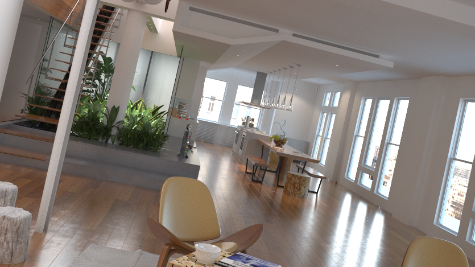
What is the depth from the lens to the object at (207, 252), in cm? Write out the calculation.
Opposite edges: (195, 251), (221, 251)
Physical size parallel to the image plane ≈ 14.6 cm
Apparent size = 221 - 195 = 26 px
Focal length ≈ 500 px
Depth = focal length * physical size / apparent size = 500 * 14.6 / 26 = 280.8 cm
